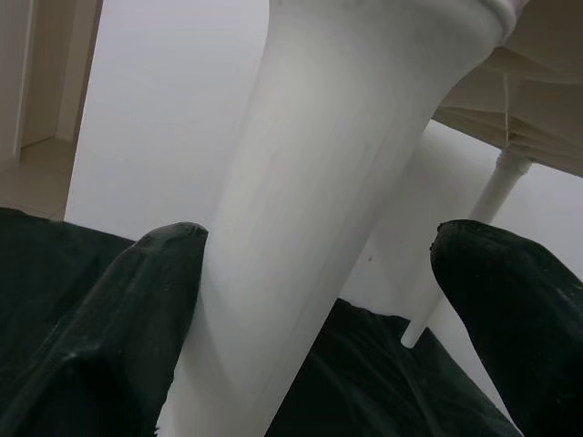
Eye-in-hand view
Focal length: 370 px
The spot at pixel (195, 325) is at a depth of 0.082 m.
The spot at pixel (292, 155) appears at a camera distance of 0.066 m.
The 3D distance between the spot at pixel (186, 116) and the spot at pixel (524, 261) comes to 0.532 m.
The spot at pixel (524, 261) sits 0.068 m from the camera.
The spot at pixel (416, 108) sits 0.063 m from the camera.
